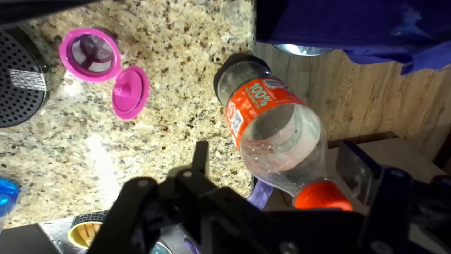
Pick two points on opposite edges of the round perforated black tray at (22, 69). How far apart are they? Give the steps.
Physical size ~ 9.3 cm
Edge pixels: (23, 32), (23, 121)
Size in the image = 121 - 32 = 89 px
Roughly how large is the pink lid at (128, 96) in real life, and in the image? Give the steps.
Physical size ~ 5.1 cm
Edge pixels: (123, 118), (137, 67)
Size in the image = sqrt((137 - 123)**2 + (118 - 67)**2) = 53 px
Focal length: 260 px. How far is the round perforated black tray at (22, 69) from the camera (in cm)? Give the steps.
Distance from the camera = focal length * physical size / size in the image = 260 * 9.3 / 89 = 27.2 cm
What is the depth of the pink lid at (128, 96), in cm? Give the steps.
Distance from the camera = focal length * physical size / size in the image = 260 * 5.1 / 53 = 25.0 cm
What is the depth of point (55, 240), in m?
0.671
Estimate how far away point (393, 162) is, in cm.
159.4
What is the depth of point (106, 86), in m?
0.316
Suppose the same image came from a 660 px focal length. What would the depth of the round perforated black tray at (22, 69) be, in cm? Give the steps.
Distance from the camera = focal length * physical size / size in the image = 660 * 9.3 / 89 = 69.0 cm
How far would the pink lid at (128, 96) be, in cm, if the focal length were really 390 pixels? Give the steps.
Distance from the camera = focal length * physical size / size in the image = 390 * 5.1 / 53 = 37.5 cm
